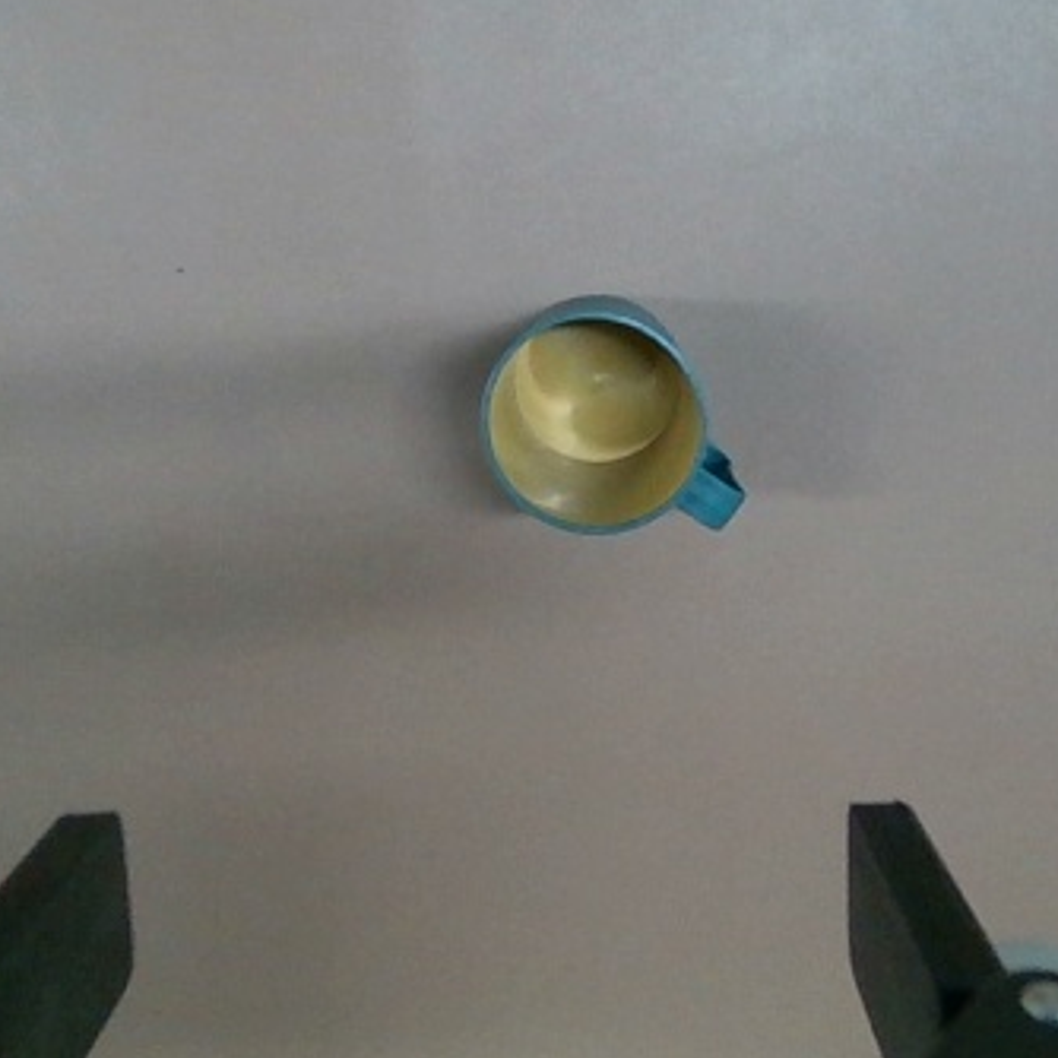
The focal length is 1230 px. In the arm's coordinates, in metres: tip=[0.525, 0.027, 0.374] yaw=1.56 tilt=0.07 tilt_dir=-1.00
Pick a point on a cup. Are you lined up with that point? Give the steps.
Cup: at (600, 445)
Where the gripper would land: (592, 381)
Gap right in the picture ~ 0.003 m
Gap up in the picture ~ -0.028 m
Picture right, in the arm's axes = (cos(yaw), sin(yaw)) = (cos(1.56), sin(1.56)) = (0.011, 1.000)
Picture up, in the arm's axes = (-sin(yaw), cos(yaw)) = (-1.000, 0.011)
Move = gap right * picture right + gap up * picture up = 0.003 * (0.011, 1.000) + (-0.028) * (-1.000, 0.011) = (0.028, 0.003) m
Target = tip + move = (0.525, 0.027) + (0.028, 0.003) = (0.553, 0.030) m
Distance to move = sqrt(0.028**2 + 0.003**2) = 0.028 m
Lined up (within 0.02 m)? 0.028 >= 0.02, so no
